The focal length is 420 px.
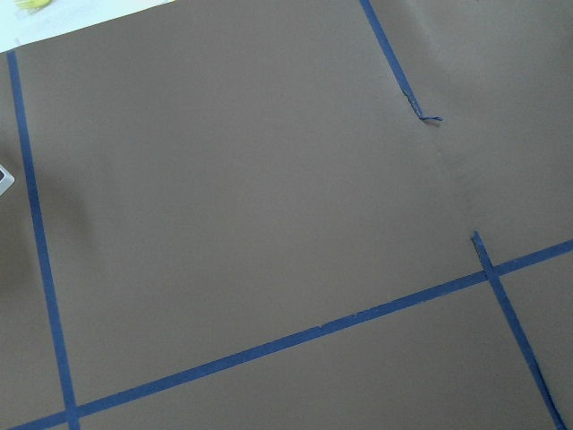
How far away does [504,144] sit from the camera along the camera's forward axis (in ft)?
1.375

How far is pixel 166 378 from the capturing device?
373 millimetres

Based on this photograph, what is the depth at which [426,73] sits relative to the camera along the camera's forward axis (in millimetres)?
443

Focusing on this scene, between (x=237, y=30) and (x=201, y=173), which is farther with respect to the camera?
(x=237, y=30)

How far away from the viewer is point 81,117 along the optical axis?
0.444 metres

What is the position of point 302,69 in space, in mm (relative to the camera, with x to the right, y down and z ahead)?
(16, -160, 450)

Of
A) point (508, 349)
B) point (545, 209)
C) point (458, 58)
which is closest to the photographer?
point (508, 349)

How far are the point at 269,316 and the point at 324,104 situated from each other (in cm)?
22.4

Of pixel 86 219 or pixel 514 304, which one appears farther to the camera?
pixel 86 219

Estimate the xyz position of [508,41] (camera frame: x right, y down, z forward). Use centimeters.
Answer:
(24.1, -19.1, 45.0)

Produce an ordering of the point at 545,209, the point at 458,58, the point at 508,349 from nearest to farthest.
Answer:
the point at 508,349 < the point at 545,209 < the point at 458,58

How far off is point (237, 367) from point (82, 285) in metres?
0.168

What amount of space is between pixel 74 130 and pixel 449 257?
0.402 metres

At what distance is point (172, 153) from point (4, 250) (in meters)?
0.190

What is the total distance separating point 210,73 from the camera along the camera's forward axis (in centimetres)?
45.2

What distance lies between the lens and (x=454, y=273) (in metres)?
0.388

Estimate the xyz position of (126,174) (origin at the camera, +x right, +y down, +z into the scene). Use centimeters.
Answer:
(-16.4, -4.4, 42.5)

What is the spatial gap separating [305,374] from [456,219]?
0.203 meters

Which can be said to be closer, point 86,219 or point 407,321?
point 407,321

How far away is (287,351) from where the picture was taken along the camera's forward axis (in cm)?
37.5

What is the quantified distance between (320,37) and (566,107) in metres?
0.267

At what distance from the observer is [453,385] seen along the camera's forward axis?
1.190 feet

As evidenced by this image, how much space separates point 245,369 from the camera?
1.223 feet
